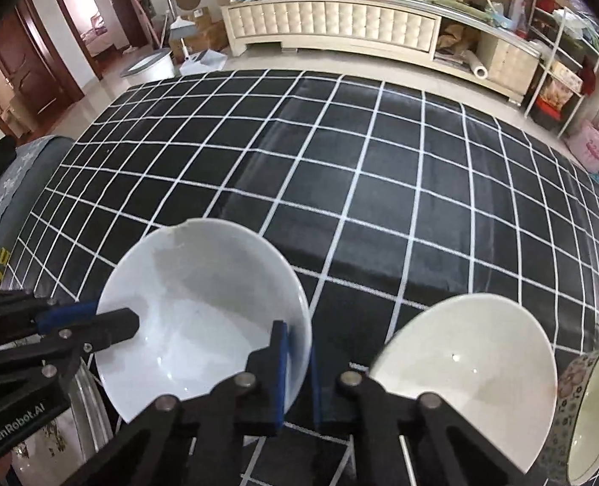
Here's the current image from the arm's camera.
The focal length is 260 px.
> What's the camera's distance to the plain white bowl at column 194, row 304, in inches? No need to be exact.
Approx. 6 inches.
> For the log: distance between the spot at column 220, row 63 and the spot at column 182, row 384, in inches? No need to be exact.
Approx. 65 inches.
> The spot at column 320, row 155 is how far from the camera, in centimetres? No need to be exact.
Approx. 21 centimetres.
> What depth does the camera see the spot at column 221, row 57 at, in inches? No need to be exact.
Approx. 49 inches.
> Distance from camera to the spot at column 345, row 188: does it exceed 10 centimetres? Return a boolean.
True
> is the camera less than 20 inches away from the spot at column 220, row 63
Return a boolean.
False
